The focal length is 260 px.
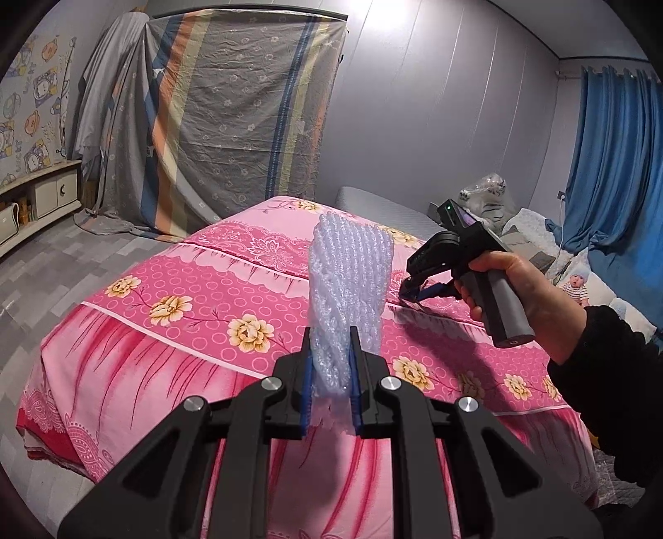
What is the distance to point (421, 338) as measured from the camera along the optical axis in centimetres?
30.6

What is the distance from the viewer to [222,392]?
0.552ft

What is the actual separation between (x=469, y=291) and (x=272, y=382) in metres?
0.251

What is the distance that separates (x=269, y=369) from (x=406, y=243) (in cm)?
52.2

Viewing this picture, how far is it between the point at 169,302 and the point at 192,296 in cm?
2.9

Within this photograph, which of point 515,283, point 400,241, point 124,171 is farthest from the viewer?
point 124,171

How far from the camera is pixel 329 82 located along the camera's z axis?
4.038 ft

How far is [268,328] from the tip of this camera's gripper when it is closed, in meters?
0.136

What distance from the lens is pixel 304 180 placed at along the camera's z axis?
1.481 m

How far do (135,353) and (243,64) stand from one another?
1614 millimetres

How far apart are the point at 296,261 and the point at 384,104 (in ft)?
6.127

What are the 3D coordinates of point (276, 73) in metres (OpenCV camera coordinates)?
(-0.320, -1.130, 1.126)

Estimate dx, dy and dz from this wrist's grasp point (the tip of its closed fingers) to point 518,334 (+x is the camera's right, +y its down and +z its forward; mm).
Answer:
(163, 22, 42)

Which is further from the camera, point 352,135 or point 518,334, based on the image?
point 352,135

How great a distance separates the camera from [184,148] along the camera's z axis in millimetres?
1272

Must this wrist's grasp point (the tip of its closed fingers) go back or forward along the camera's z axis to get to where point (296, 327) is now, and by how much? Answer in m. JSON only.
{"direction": "forward", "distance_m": 0.132}

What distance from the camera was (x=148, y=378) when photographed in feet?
0.494

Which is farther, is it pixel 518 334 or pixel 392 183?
pixel 392 183

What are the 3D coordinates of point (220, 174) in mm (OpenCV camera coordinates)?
(-678, -578, 1371)

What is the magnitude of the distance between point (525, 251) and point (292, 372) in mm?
2083

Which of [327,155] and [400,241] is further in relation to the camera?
[327,155]

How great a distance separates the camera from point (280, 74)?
113.1cm

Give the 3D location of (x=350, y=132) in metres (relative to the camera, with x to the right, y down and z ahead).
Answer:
(0.150, -1.069, 1.780)

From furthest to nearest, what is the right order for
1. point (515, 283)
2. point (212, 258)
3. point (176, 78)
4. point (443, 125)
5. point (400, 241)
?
point (443, 125) > point (176, 78) > point (400, 241) > point (212, 258) > point (515, 283)

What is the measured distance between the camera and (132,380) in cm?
14.2

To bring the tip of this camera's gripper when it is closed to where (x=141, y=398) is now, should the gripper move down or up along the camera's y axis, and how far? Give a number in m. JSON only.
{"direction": "down", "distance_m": 0.064}

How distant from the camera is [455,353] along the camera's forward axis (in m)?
0.293
